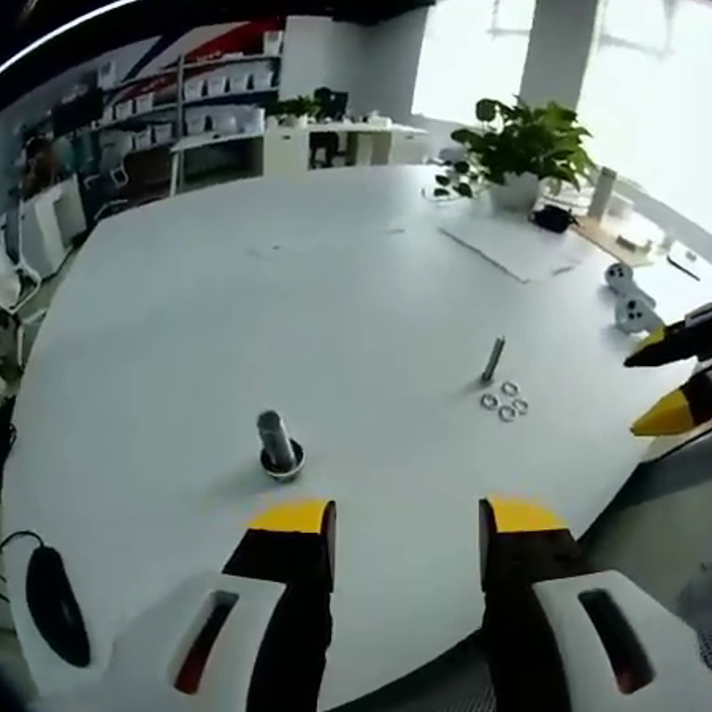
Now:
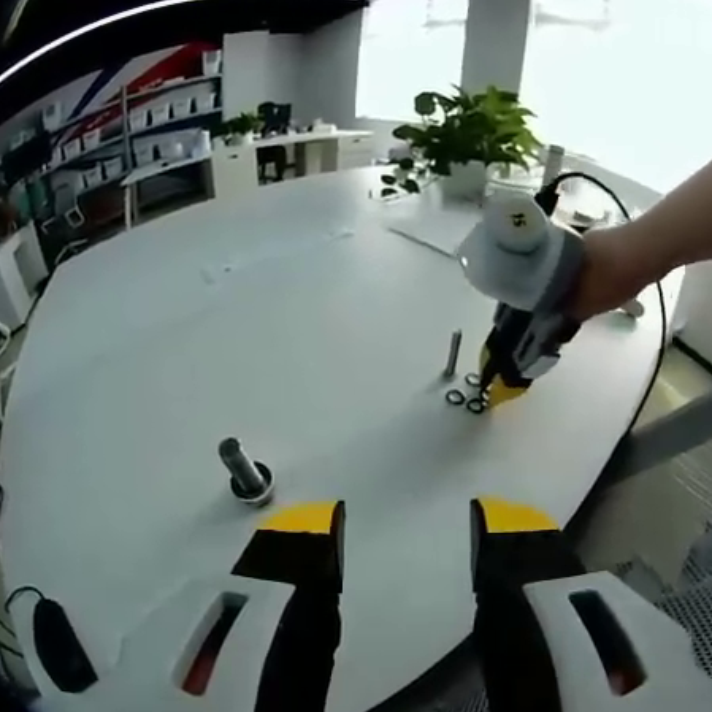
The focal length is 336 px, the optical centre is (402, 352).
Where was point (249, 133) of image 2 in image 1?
[304, 117]
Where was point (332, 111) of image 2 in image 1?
[388, 105]
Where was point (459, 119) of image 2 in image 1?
[517, 130]
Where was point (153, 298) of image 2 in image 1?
[198, 267]
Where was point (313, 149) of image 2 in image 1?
[365, 140]
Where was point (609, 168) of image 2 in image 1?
[657, 198]
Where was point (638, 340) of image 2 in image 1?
[667, 370]
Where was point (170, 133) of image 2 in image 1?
[224, 107]
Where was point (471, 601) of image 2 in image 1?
[480, 600]
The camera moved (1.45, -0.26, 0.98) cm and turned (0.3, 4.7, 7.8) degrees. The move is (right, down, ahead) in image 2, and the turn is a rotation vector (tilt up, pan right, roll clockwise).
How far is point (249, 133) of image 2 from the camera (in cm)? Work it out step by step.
In image 1: (304, 117)
Lens distortion: too large to triangulate
Estimated depth ≈ 255.8 cm
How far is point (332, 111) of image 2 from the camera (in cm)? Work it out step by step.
In image 1: (388, 105)
Lens distortion: too large to triangulate
Estimated depth ≈ 376.9 cm
